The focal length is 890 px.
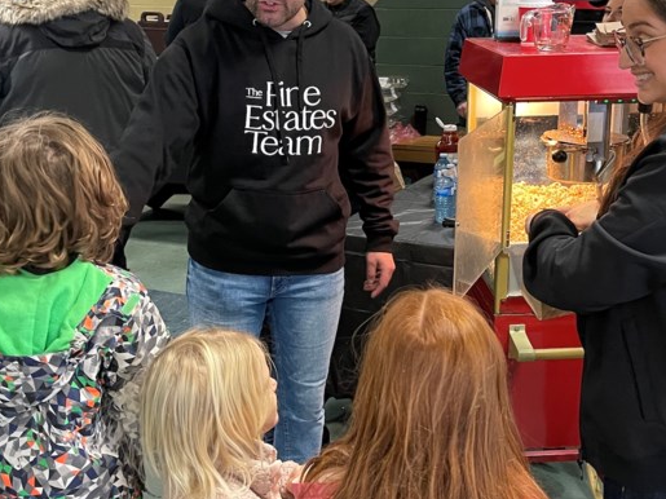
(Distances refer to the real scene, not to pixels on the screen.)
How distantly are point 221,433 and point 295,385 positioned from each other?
0.93 m

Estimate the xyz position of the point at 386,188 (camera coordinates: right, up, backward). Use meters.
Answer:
(0.15, 0.17, -2.42)

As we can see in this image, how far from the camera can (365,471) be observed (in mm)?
1181

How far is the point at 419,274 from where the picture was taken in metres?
2.94

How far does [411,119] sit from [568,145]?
4039 mm

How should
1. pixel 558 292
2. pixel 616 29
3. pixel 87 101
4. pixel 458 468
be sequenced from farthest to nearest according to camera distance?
pixel 87 101
pixel 616 29
pixel 558 292
pixel 458 468

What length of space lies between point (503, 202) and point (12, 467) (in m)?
1.22

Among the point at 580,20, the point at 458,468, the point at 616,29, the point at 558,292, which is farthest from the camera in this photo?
the point at 580,20

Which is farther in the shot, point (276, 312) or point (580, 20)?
point (580, 20)

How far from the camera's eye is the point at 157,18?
266 inches

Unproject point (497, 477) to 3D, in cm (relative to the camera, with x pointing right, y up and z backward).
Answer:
(22, -30, -118)

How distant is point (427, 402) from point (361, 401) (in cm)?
11

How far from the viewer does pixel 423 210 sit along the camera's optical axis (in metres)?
3.24

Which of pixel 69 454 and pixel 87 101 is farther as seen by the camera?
pixel 87 101

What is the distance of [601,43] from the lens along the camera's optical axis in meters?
2.06

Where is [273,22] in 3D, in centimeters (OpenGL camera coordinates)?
(-14, 53, -205)

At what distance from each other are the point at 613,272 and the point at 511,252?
34.8 inches

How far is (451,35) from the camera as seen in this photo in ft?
18.0

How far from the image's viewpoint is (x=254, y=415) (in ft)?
4.77

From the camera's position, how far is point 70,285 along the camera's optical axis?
1.47m

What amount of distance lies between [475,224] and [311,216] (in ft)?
1.50

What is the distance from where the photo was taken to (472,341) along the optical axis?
3.78 feet

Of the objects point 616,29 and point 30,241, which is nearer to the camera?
point 30,241
